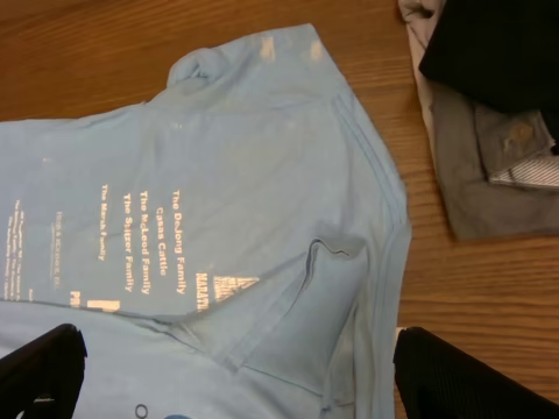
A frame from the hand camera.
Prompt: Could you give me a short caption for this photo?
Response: A rumpled light blue garment with white printed lettering lies on a wooden surface.

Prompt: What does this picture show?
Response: It shows a light blue garment with family names printed in white, partly folded over itself on a brown wood surface, with grey and black fabric at the upper right and dark gripper fingers at the bottom corners.

Prompt: Distance of the spot at (254,175) from the lens?
Response: 39.8 centimeters

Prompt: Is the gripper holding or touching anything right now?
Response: The dark fingers at the bottom corners are open and don't appear to be holding anything, though they are over or close to the fabric.

Prompt: Depth-wise, point (547,212) or point (264,129): which comes first?
Response: point (547,212)

